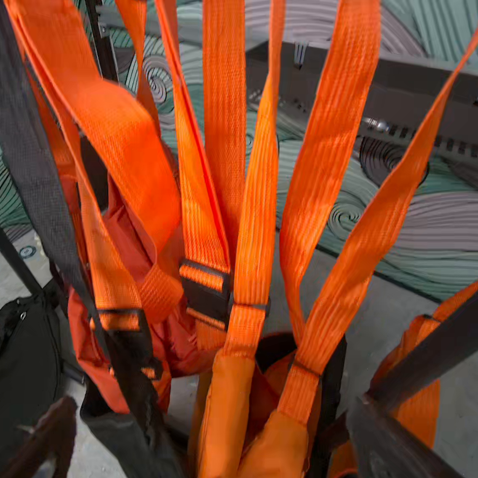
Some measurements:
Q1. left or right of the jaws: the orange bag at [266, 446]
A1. right

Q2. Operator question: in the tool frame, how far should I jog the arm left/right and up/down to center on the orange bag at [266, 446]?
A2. right: 4.9 centimetres / down: 15.5 centimetres

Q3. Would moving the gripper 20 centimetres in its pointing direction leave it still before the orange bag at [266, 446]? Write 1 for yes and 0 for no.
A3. 0

